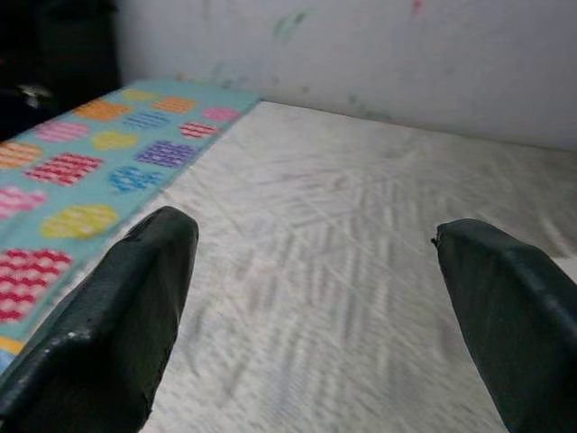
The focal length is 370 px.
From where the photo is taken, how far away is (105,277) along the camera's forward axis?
63 millimetres

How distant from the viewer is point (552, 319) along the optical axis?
0.201 ft

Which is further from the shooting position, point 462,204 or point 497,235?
point 462,204

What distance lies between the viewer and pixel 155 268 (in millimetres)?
70

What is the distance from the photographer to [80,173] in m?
0.874

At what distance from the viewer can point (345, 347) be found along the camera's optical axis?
0.542 metres

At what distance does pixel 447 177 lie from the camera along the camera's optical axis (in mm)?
1054

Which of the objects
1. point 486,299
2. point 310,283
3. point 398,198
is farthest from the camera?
point 398,198

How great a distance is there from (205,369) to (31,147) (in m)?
0.820

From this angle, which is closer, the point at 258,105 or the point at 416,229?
the point at 416,229

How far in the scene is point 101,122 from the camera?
1.111 m

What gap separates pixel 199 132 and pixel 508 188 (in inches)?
35.72

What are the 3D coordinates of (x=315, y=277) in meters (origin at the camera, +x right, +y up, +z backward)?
(0.044, -0.109, -0.658)

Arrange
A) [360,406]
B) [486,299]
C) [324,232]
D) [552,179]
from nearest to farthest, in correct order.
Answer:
[486,299] < [360,406] < [324,232] < [552,179]

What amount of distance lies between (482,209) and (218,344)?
2.399ft

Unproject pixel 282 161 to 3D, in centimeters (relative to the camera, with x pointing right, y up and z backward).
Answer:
(-2.4, 14.9, -102.2)

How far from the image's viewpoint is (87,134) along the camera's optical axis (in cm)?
103.9

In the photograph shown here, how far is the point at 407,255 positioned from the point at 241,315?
14.04 inches

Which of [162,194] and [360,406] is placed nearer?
[360,406]

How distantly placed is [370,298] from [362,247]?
0.135 m

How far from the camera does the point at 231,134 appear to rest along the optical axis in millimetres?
1140

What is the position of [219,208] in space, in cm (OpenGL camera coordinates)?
(-15.6, 1.5, -80.8)

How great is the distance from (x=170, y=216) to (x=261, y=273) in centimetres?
57.2
